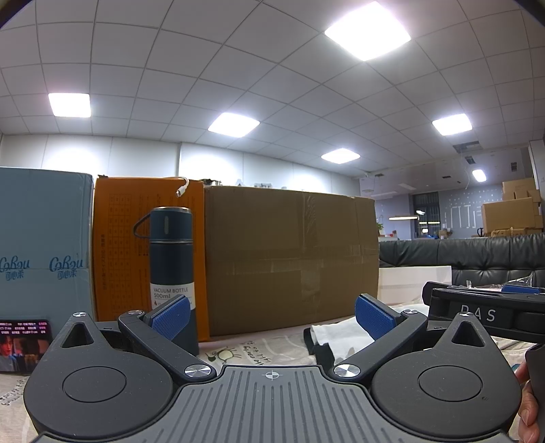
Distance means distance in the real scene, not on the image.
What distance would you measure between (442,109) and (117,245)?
3.71m

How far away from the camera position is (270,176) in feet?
15.79

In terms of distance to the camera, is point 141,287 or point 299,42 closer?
point 141,287

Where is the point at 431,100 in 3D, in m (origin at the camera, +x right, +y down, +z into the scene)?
(1.986, -1.680, 2.408)

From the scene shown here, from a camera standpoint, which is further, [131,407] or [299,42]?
[299,42]

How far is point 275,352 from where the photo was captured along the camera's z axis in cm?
36.5

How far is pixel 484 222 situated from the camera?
4.689ft

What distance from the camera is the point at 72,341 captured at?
67 millimetres

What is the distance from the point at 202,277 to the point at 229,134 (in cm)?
379.2

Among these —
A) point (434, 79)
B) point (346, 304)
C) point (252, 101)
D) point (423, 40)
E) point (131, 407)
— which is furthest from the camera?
point (252, 101)

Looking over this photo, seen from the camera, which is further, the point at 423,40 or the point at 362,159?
the point at 362,159

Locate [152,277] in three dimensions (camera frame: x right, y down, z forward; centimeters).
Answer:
(-16.7, 5.9, 32.4)

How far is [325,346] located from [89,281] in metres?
0.34

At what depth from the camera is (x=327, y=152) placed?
4.61 meters

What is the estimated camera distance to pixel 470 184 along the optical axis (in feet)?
16.31

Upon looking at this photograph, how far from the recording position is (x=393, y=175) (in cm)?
539.3

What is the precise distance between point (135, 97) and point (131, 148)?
1.22 metres

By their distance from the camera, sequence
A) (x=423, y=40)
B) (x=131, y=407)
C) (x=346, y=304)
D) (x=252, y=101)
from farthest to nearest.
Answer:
(x=252, y=101) → (x=423, y=40) → (x=346, y=304) → (x=131, y=407)

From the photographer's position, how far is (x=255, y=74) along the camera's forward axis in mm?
2275

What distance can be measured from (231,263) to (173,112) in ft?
10.58

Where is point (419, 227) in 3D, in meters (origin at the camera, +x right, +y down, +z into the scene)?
(3.603, -0.174, 5.567)

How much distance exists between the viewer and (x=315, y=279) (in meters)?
0.52

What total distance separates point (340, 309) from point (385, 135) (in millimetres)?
3952
